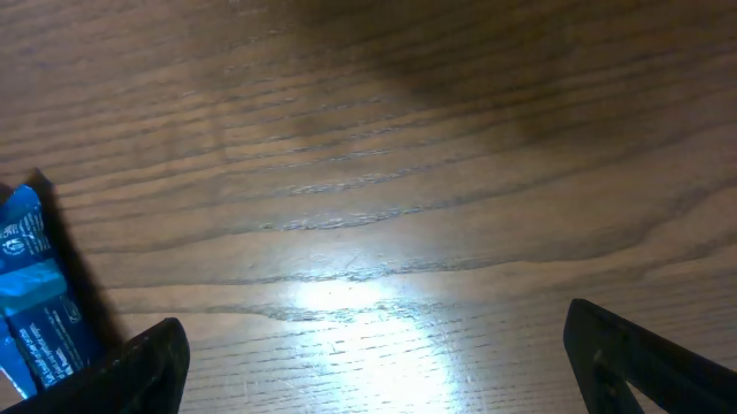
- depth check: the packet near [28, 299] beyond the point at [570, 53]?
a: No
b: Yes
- b
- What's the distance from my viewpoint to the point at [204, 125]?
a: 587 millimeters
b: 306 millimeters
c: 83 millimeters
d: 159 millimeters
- d
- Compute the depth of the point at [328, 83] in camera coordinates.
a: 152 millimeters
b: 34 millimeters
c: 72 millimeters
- a
